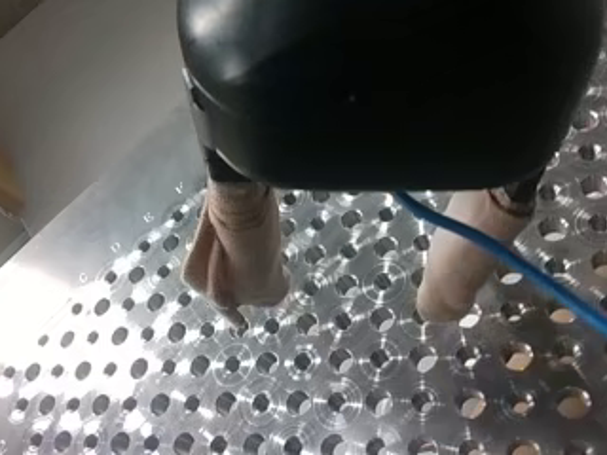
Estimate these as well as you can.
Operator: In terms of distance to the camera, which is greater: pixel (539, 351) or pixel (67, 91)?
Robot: pixel (67, 91)
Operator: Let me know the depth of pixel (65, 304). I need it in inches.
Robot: 10.4 in
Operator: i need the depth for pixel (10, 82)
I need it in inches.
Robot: 72.9 in
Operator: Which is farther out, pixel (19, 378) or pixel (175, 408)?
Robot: pixel (19, 378)
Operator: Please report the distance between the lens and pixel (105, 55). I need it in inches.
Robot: 67.0 in
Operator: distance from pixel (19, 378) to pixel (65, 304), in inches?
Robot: 1.4 in
